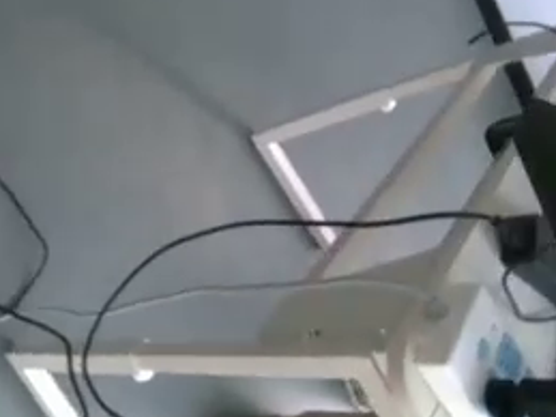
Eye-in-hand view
which one closer to camera, the spot at pixel (484,332) or the spot at pixel (123,7)? the spot at pixel (484,332)
Tell me the distance between the camera and the spot at pixel (209,67). I need it in metres. 1.63 metres
How far back from the lens is the spot at pixel (93,69)? I need it in metres. 1.39 metres
